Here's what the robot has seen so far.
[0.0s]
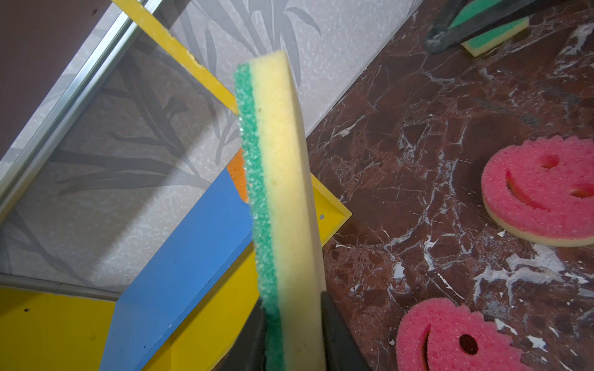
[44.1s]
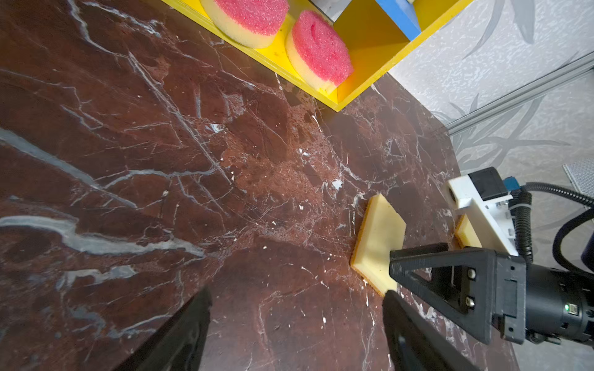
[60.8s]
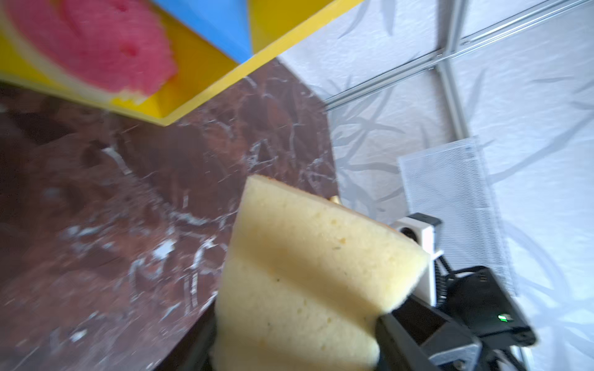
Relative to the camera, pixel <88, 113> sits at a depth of 18 centimeters.
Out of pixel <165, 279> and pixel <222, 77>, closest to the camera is pixel <222, 77>.
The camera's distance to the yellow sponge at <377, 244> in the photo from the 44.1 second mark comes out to 28 centimeters.
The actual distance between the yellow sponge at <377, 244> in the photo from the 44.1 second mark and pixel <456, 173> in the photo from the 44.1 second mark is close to 54 centimeters.
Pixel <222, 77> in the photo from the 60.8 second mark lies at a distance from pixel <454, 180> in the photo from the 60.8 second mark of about 64 centimeters.
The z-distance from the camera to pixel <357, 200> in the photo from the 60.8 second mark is 75 centimeters.
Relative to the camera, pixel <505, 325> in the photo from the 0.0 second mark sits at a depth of 20 centimeters.
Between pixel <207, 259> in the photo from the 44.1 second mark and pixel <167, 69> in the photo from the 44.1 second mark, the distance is 17 centimeters.
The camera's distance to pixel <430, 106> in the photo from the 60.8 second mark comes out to 64 centimeters.
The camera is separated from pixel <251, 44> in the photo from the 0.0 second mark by 45 centimeters.
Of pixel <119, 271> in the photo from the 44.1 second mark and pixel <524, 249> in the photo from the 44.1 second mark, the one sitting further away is pixel <524, 249> in the photo from the 44.1 second mark.
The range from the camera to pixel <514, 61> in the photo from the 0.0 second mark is 31 centimeters.
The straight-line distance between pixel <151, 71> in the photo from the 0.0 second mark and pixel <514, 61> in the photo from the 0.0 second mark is 61 centimeters.
